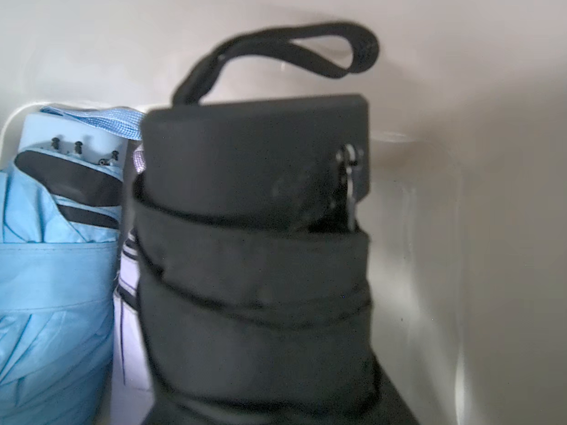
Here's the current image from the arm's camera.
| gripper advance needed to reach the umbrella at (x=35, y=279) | 48 millimetres |
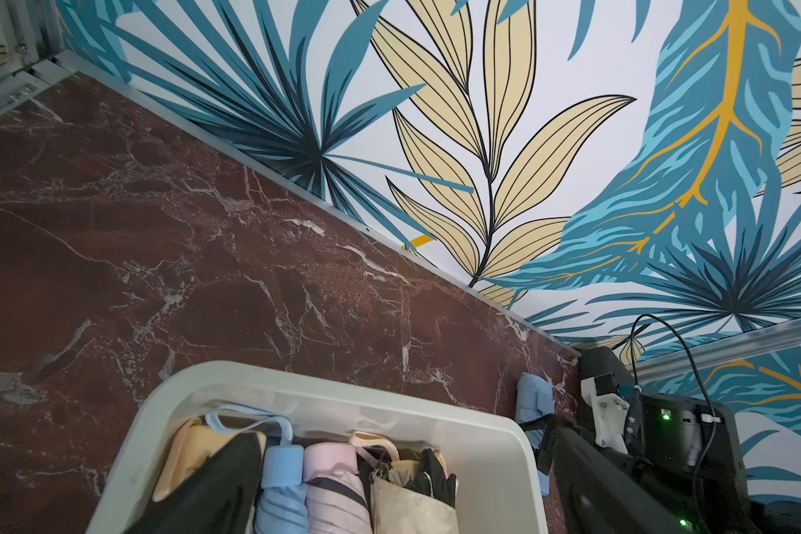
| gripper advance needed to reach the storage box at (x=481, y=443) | 124 millimetres |
